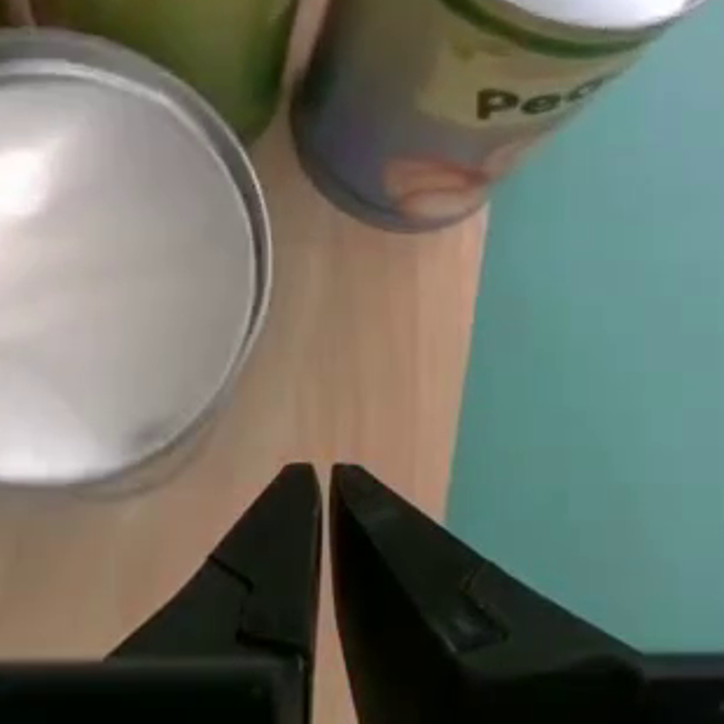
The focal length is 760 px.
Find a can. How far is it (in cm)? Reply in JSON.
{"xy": [24, 251], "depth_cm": 10.8}
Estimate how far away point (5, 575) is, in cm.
18.8
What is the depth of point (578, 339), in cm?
26.6
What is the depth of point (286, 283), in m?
0.21
